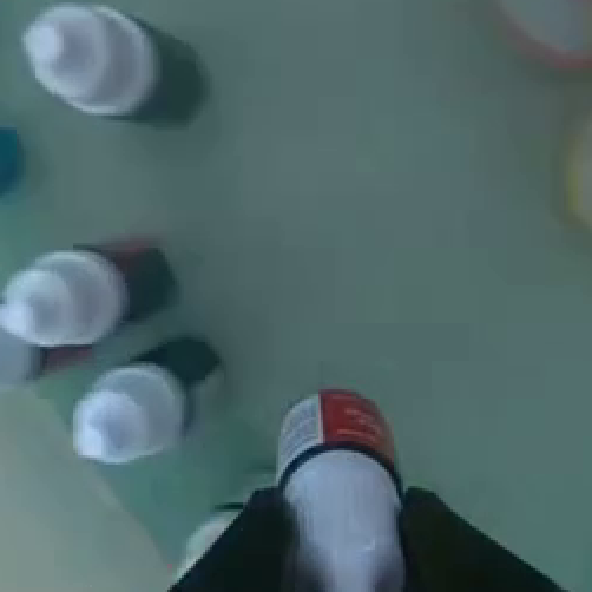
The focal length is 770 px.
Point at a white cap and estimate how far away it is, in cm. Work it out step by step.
Position in the image: (88, 50)
Edge pixels: (28, 26), (153, 88)
Size in pixels = sqrt((153 - 28)^2 + (88 - 26)^2) = 140 px
True size: about 2.5 cm
Distance = focal length * true size / size in pixels = 770 * 2.5 / 140 = 13.8 cm
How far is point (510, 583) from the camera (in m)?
0.074
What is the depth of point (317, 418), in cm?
12.4
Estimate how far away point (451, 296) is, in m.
0.160
